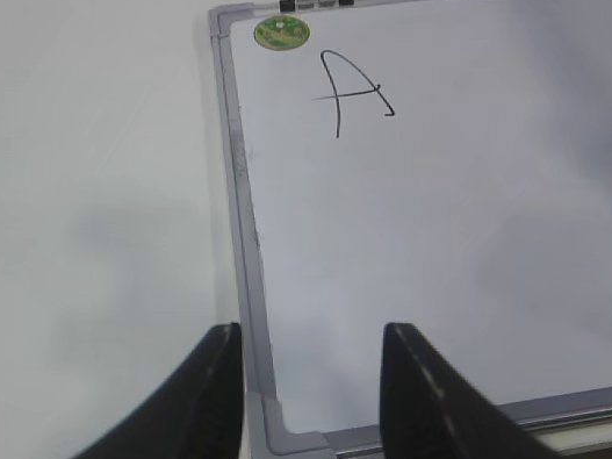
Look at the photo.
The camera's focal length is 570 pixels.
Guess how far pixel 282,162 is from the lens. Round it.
18 in

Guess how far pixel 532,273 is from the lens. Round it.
16 in

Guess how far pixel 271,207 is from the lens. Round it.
17 in

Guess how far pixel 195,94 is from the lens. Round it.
20 in

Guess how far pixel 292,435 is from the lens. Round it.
13 in

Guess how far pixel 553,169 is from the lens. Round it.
18 in

